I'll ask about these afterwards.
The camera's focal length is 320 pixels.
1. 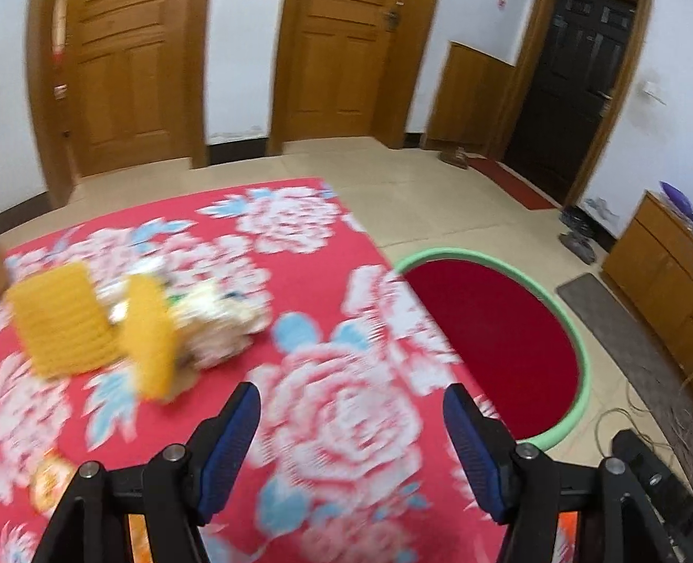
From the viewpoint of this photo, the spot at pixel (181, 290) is 0.251 meters away.
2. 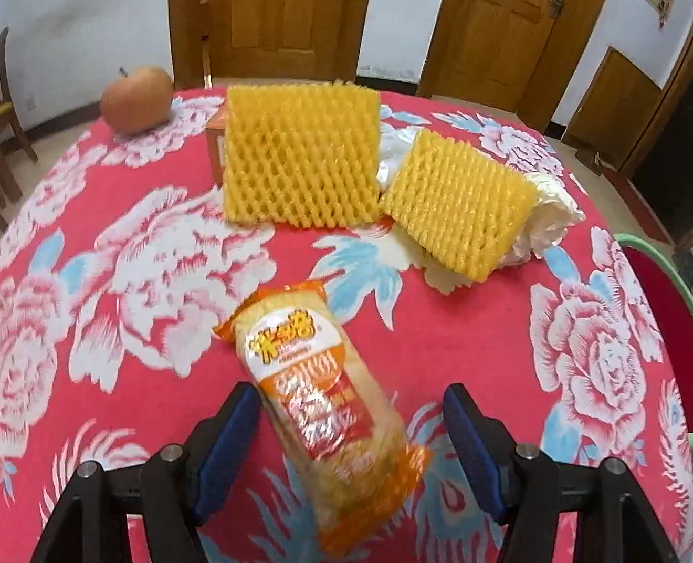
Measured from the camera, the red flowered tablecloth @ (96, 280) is 0.141 meters away.
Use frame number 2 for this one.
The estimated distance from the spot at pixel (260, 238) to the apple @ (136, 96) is 0.190 meters.
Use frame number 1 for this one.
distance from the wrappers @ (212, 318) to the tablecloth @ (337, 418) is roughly 0.100 meters
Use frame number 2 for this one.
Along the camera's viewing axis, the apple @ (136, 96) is 0.196 meters out.
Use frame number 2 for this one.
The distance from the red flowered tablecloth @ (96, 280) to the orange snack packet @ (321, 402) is 0.144 meters.
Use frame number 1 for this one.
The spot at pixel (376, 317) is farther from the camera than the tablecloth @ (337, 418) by 0.069 meters.
